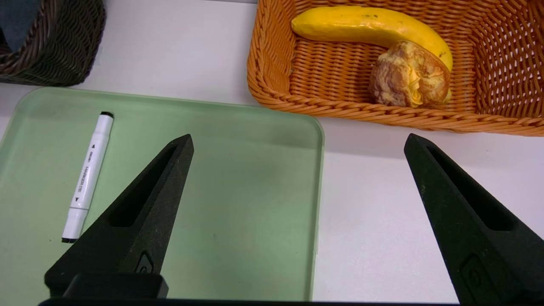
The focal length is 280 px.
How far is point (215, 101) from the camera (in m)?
0.350
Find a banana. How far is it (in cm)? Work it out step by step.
Location: (375, 26)
Edges: (301, 13), (448, 46)
Apparent size = sqrt((448 - 301)**2 + (46 - 13)**2) = 151 px
True size ~ 17.0 cm
Distance = focal length * true size / apparent size = 280 * 17.0 / 151 = 31.5 cm
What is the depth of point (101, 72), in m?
0.368
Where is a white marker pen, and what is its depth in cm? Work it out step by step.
Location: (82, 198)
Edges: (68, 242), (108, 112)
Apparent size = sqrt((108 - 68)**2 + (242 - 112)**2) = 136 px
True size ~ 15.2 cm
Distance = focal length * true size / apparent size = 280 * 15.2 / 136 = 31.3 cm
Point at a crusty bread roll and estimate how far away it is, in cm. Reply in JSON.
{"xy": [410, 72], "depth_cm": 26.6}
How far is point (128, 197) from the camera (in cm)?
8.1
